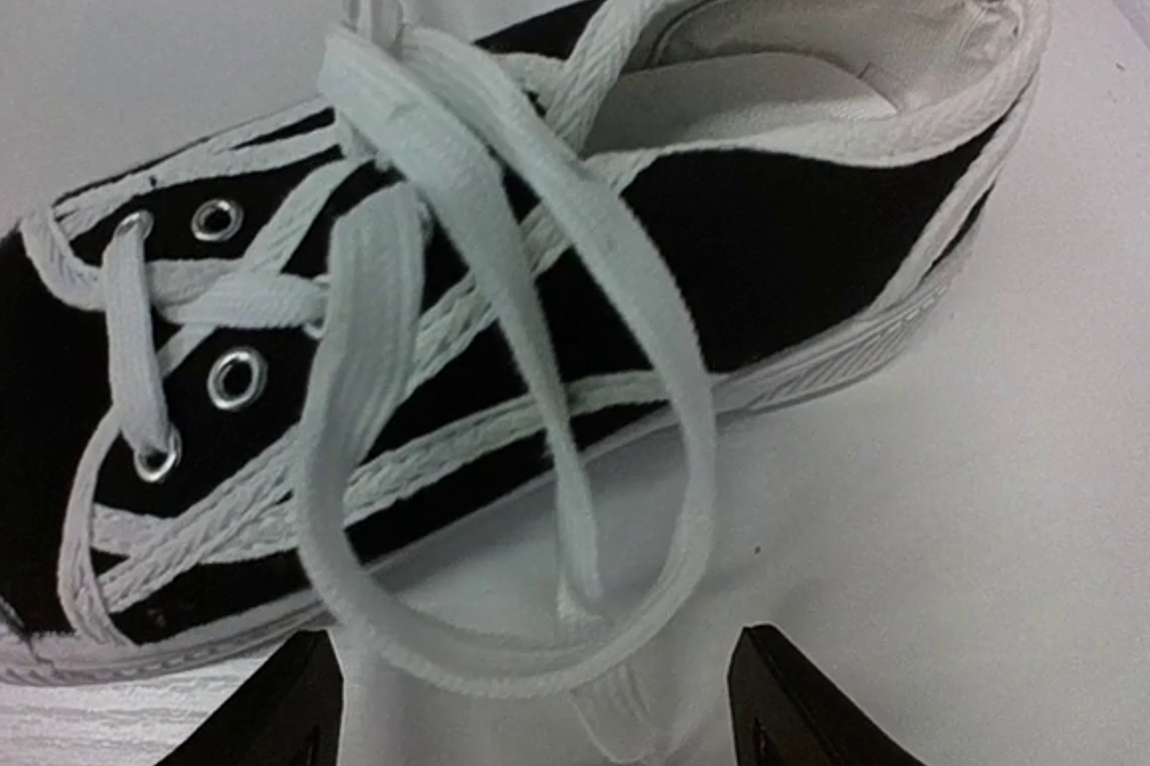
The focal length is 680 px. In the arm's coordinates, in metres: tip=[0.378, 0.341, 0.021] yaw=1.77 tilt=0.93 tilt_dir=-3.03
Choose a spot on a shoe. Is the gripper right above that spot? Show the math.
Shoe: at (737, 169)
Spot straight below the gripper: (520, 663)
Offset right in the picture ≈ 0.021 m
Offset up in the picture ≈ 0.057 m
Picture right, in the arm's axes = (cos(yaw), sin(yaw)) = (cos(1.77), sin(1.77)) = (-0.198, 0.980)
Picture up, in the arm's axes = (-sin(yaw), cos(yaw)) = (-0.980, -0.198)
Move = offset right * picture right + offset up * picture up = 0.021 * (-0.198, 0.980) + 0.057 * (-0.980, -0.198) = (-0.060, 0.009) m
Goal = tip + move = (0.378, 0.341) + (-0.060, 0.009) = (0.318, 0.350) m
Length of the move = sqrt((-0.060)^2 + 0.009^2) = 0.061 m
Lined up (within 0.02 m)? 0.061 >= 0.02, so no
